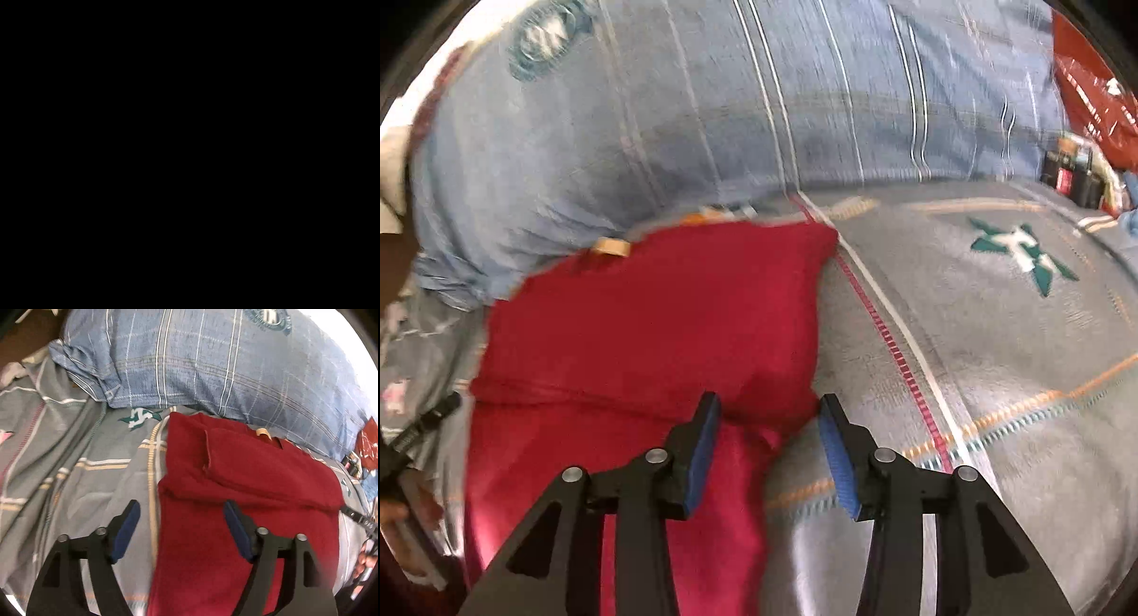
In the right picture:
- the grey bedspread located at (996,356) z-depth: 0.12m
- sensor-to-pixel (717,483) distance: 0.11m
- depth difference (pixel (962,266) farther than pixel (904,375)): 0.03m
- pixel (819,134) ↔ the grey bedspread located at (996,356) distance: 0.25m
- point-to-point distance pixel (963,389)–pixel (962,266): 0.09m
